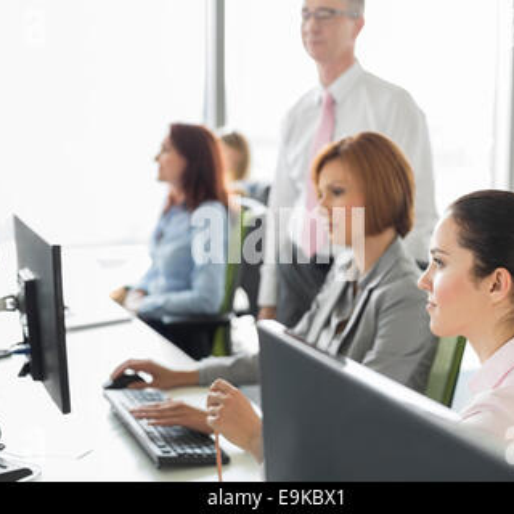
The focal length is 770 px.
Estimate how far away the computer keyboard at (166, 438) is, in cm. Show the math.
Opposite edges: (115, 389), (200, 466)
Physical span ≈ 21.4 cm
Span in pixels = √((200 - 115)² + (466 - 389)²) = 115 px
Depth = focal length × physical span / span in pixels = 770 × 21.4 / 115 = 143.3 cm
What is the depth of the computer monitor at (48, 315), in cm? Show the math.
Opposite edges: (14, 216), (67, 413)
Physical span ≈ 36.2 cm
Span in pixels = √((67 - 14)² + (413 - 216)²) = 204 px
Depth = focal length × physical span / span in pixels = 770 × 36.2 / 204 = 136.6 cm
